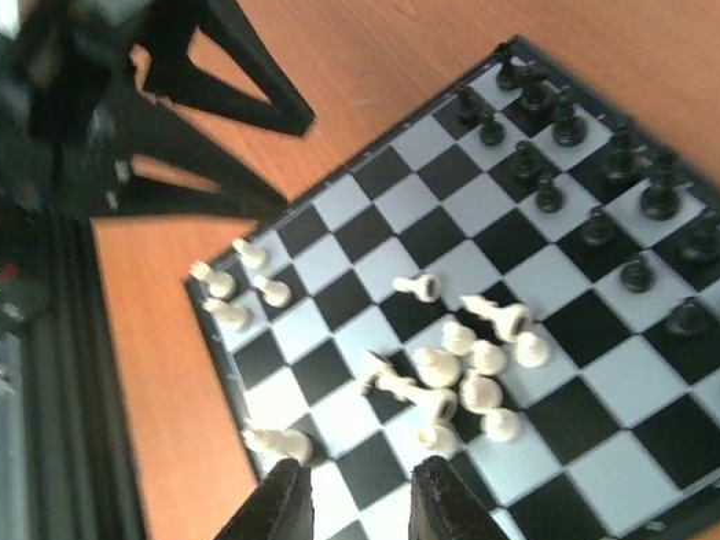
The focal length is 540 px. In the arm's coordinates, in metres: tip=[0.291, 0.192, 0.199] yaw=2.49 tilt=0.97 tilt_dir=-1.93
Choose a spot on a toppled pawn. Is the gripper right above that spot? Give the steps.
Toppled pawn: pixel (492, 132)
Spot straight below the gripper: (510, 537)
Error right in the picture: about 0.016 m (as if seen from straight overhead; perspective puts the point's pixel left of the landing spot)
Error up in the picture: about 0.216 m
Picture right, in the arm's axes = (cos(yaw), sin(yaw)) = (cos(2.49), sin(2.49)) = (-0.795, 0.606)
Picture up, in the arm's axes = (-sin(yaw), cos(yaw)) = (-0.606, -0.795)
Move = error right * picture right + error up * picture up = 0.016 * (-0.795, 0.606) + 0.216 * (-0.606, -0.795) = (-0.144, -0.162) m
New position = tip + move = (0.291, 0.192) + (-0.144, -0.162) = (0.147, 0.030) m
Length of the move = sqrt((-0.144)^2 + (-0.162)^2) = 0.217 m
Lined up (within 0.02 m)? 0.217 >= 0.02, so no
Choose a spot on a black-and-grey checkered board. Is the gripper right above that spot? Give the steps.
Black-and-grey checkered board: pixel (635, 454)
Spot straight below the gripper: (510, 537)
Error right in the picture: about 0.056 m
Error up in the picture: about 0.032 m
Picture right, in the arm's axes = (cos(yaw), sin(yaw)) = (cos(2.49), sin(2.49)) = (-0.795, 0.606)
Picture up, in the arm's axes = (-sin(yaw), cos(yaw)) = (-0.606, -0.795)
Move = error right * picture right + error up * picture up = 0.056 * (-0.795, 0.606) + 0.032 * (-0.606, -0.795) = (-0.064, 0.008) m
New position = tip + move = (0.291, 0.192) + (-0.064, 0.008) = (0.227, 0.200) m
Length of the move = sqrt((-0.064)^2 + 0.008^2) = 0.064 m
Lined up (within 0.02 m)? 0.064 >= 0.02, so no
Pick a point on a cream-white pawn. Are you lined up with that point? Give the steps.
Cream-white pawn: pixel (235, 316)
Spot straight below the gripper: (510, 537)
Error right in the picture: about -0.151 m
Error up in the picture: about 0.125 m
Picture right, in the arm's axes = (cos(yaw), sin(yaw)) = (cos(2.49), sin(2.49)) = (-0.795, 0.606)
Picture up, in the arm's axes = (-sin(yaw), cos(yaw)) = (-0.606, -0.795)
Move = error right * picture right + error up * picture up = -0.151 * (-0.795, 0.606) + 0.125 * (-0.606, -0.795) = (0.044, -0.191) m
New position = tip + move = (0.291, 0.192) + (0.044, -0.191) = (0.335, 0.001) m
Length of the move = sqrt(0.044^2 + (-0.191)^2) = 0.196 m
Lined up (within 0.02 m)? 0.196 >= 0.02, so no
